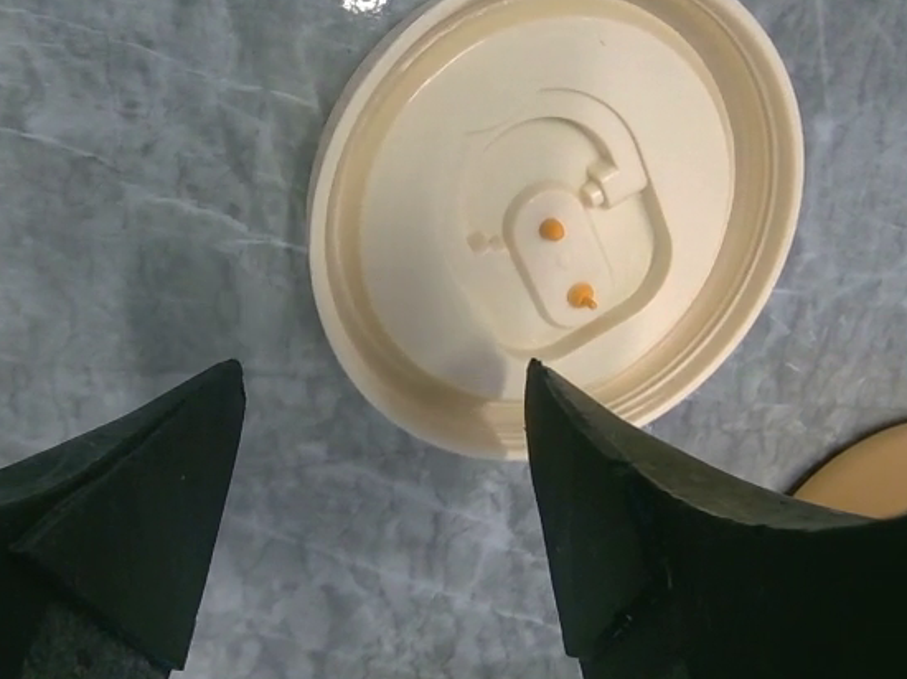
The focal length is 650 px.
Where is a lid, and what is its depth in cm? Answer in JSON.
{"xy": [540, 185], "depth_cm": 15.3}
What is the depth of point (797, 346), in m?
0.198
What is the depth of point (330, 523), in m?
0.186
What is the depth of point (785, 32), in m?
0.158
